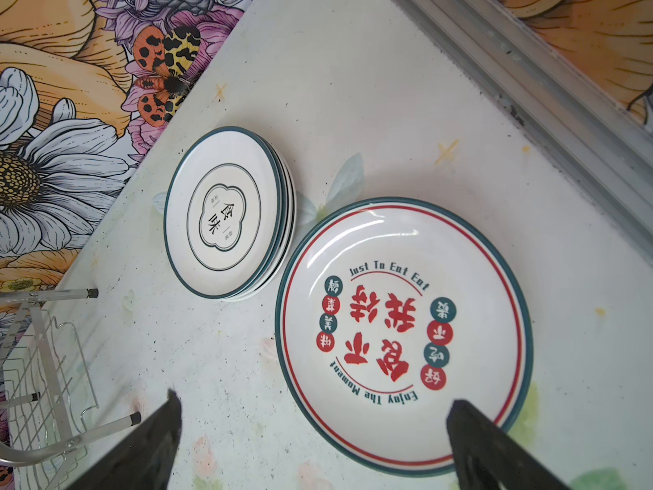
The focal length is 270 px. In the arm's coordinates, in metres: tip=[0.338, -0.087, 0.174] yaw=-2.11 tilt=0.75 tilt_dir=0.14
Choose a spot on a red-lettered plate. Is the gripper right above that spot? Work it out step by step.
Red-lettered plate: pixel (397, 339)
Where the gripper would land: (405, 340)
Offset right in the image ≈ -0.007 m
Offset up in the image ≈ -0.001 m
Image right, in the arm's axes = (cos(yaw), sin(yaw)) = (cos(-2.11), sin(-2.11)) = (-0.513, -0.858)
Image up, in the arm's axes = (-sin(yaw), cos(yaw)) = (0.858, -0.513)
Move = offset right * image right + offset up * image up = -0.007 * (-0.513, -0.858) + (-0.001) * (0.858, -0.513) = (0.003, 0.007) m
New position = tip + move = (0.338, -0.087) + (0.003, 0.007) = (0.341, -0.080) m
Length of the move = sqrt(0.003^2 + 0.007^2) = 0.008 m
Lined up (within 0.02 m)? 0.008 < 0.02, so yes
